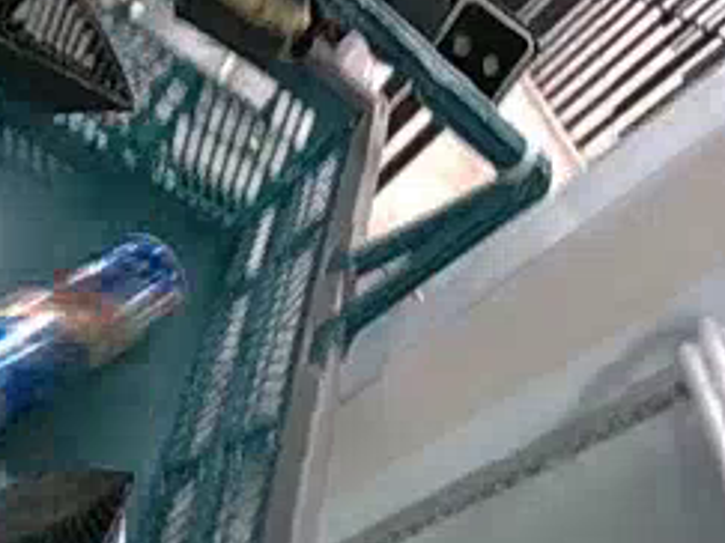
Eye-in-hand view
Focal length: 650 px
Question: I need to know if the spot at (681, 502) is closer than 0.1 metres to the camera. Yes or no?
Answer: no

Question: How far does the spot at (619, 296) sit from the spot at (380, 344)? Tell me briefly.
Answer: Looks like 0.116 metres.

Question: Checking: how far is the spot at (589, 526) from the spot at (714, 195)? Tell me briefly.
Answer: I get 0.194 metres.

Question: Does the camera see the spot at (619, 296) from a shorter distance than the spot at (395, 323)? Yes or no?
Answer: yes

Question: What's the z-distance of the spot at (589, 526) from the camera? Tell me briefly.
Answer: It's 0.336 metres away.

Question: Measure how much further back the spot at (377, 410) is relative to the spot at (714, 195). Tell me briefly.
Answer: The gap is 0.091 metres.

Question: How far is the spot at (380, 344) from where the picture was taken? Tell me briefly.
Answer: It's 0.321 metres away.

